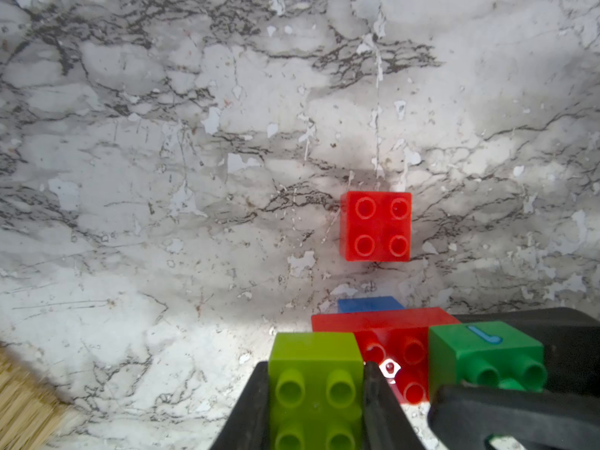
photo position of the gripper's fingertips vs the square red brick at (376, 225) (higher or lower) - Lower
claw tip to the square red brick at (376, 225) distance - 63 millimeters
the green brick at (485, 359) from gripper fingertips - 59 millimeters
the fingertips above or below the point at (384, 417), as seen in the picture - Above
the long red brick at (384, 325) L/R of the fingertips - Right
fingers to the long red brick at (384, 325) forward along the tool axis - 14 millimeters
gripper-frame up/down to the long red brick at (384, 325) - Up by 8 millimeters
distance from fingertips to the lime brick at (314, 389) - 18 millimeters
